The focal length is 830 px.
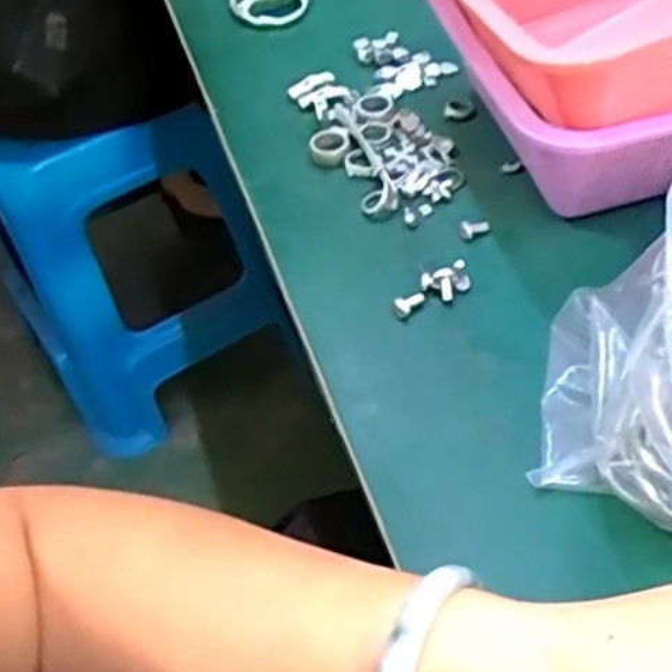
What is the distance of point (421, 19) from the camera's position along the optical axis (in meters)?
0.647

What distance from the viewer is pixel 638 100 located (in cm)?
41.5

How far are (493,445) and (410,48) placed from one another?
359 mm

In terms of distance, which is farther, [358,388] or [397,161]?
[397,161]

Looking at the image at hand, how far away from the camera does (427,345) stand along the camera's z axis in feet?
1.459

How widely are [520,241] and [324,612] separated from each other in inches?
11.94

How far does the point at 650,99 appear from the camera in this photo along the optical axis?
416 mm

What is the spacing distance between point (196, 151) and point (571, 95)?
762 mm

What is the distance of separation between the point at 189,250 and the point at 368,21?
1007 millimetres

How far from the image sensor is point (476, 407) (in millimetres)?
415

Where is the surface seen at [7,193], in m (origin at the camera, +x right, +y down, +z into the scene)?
(-0.397, -0.172, 1.117)

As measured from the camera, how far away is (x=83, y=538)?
0.297 metres

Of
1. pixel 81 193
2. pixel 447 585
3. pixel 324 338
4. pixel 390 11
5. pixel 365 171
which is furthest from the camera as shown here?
pixel 81 193

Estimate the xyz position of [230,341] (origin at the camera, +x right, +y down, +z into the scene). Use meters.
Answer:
(-0.156, 0.012, 1.319)

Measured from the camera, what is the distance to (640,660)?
0.194m

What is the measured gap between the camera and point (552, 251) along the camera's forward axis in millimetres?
482

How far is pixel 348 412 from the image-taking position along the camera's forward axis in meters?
0.425

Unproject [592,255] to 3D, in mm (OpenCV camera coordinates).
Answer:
(150, -47, 470)

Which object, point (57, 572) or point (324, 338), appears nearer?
point (57, 572)

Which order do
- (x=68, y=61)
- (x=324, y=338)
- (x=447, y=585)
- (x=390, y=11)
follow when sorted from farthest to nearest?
1. (x=68, y=61)
2. (x=390, y=11)
3. (x=324, y=338)
4. (x=447, y=585)

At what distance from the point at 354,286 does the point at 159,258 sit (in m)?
1.208

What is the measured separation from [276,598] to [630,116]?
0.309 metres

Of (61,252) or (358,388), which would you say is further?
(61,252)
